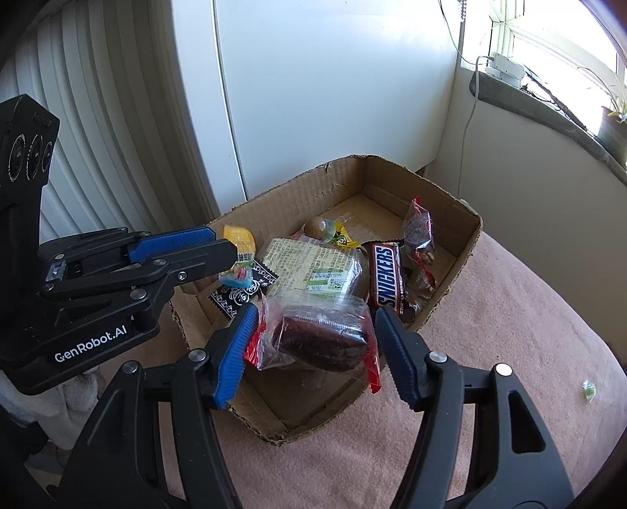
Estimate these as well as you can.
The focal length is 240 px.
The scene depth at the point at (224, 373) is 6.9 centimetres.
The distance separating the point at (446, 91) and the point at (443, 145) is roughly 17.5 centimetres.
Relative to the camera, the point at (511, 325) sits at a depth of 17.9 centimetres.
The depth of the point at (443, 145) exceeds that of the point at (368, 283) by 40.9 centimetres.
